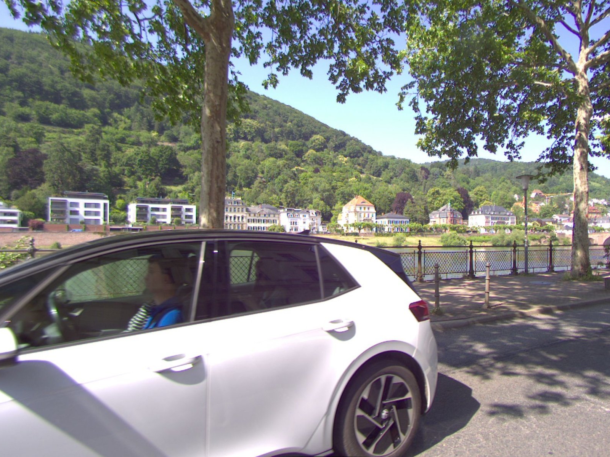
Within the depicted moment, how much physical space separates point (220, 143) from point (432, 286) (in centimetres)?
513

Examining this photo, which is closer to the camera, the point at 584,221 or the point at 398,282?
the point at 398,282

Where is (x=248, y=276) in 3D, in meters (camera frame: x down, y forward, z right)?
(0.30, 2.49, -0.37)

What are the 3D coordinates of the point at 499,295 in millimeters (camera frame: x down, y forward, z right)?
(1520, 8568, 4559)

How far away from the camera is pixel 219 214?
22.8 feet

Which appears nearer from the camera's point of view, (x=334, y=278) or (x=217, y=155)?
(x=334, y=278)

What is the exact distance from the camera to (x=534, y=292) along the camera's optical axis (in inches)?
354

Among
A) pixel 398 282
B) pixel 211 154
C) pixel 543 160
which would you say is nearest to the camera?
pixel 398 282

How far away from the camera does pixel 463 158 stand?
619 inches

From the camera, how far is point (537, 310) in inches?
285

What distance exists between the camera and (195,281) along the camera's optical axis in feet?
10.0

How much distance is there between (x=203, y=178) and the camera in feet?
22.5

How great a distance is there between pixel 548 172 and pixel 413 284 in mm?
19315

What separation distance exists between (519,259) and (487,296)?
749 centimetres

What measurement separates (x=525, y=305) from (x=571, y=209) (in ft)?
23.1

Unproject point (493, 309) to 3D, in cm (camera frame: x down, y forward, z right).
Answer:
(150, 704, 362)

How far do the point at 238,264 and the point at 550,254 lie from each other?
1715 cm

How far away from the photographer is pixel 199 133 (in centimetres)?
686

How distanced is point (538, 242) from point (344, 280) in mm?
15069

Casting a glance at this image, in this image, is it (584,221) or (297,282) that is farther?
(584,221)

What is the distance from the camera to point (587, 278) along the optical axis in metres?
11.4

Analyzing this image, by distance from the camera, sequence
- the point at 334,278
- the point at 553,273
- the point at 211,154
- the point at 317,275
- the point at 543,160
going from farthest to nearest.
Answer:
1. the point at 543,160
2. the point at 553,273
3. the point at 211,154
4. the point at 317,275
5. the point at 334,278

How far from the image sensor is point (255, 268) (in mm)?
2468
